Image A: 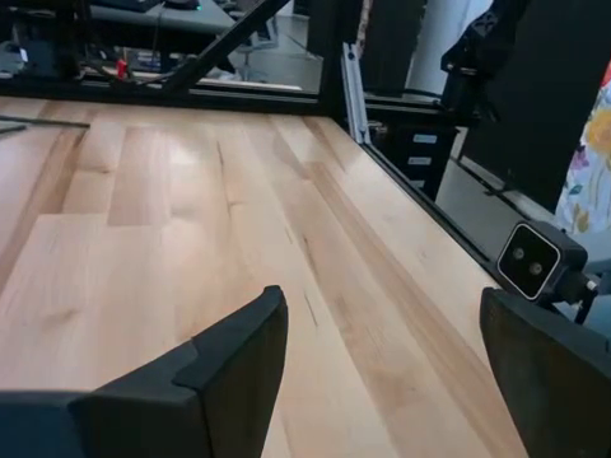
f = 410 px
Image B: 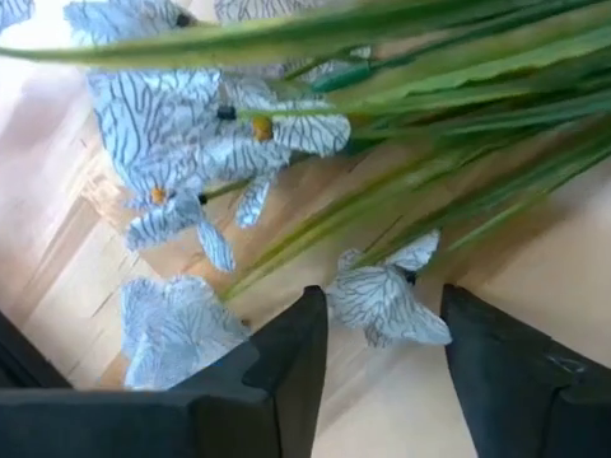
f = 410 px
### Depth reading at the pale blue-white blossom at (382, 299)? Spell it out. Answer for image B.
nine centimetres

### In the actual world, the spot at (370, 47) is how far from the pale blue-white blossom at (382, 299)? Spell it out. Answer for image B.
five centimetres

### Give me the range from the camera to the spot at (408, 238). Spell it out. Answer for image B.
ten centimetres

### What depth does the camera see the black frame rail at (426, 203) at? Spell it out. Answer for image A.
forty-one centimetres

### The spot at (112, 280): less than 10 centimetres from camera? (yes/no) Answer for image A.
no

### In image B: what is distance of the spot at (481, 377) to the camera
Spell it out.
eight centimetres

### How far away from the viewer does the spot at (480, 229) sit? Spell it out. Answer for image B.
ten centimetres

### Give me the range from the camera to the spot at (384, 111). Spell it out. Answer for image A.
sixty-five centimetres

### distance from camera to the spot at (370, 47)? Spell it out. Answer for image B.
eight centimetres

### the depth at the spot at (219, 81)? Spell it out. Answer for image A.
sixty-three centimetres

